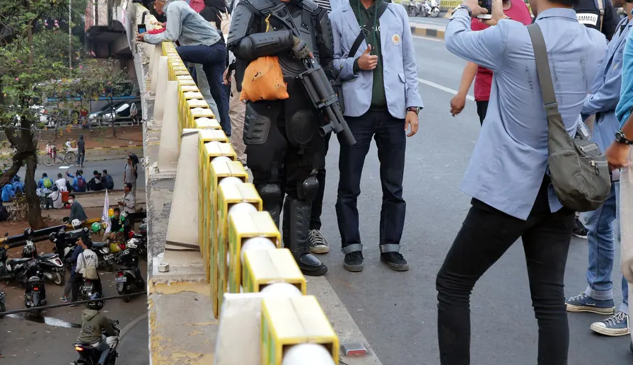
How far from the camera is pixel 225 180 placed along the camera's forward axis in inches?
117

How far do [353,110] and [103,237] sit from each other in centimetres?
2071

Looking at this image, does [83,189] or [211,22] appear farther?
[83,189]

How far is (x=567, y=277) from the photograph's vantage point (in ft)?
16.1

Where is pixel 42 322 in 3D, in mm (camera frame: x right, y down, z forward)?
(-6247, 3177, 18752)

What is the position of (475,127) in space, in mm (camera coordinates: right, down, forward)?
(1979, -682, 10177)

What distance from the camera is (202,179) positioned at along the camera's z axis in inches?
149

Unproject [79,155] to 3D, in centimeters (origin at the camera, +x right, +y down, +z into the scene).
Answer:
(-1132, -127, 3917)

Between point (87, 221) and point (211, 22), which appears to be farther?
point (87, 221)

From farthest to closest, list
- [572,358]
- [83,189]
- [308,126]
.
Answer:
[83,189]
[308,126]
[572,358]

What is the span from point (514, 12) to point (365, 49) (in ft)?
3.41

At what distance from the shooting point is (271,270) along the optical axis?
2.07 metres

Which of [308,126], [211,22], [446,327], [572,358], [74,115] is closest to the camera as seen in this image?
[446,327]

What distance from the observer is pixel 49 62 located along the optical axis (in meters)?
23.7

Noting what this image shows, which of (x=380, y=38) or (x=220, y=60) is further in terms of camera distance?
(x=220, y=60)

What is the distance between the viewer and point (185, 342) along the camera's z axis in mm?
3369

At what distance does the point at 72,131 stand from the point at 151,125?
38.1 metres

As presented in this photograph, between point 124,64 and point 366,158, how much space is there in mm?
36004

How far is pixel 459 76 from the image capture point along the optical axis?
15622 mm

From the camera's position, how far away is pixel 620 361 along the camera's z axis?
149 inches

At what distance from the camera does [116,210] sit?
2312 cm

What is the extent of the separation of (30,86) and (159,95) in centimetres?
1550

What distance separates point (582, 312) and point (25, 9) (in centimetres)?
2271
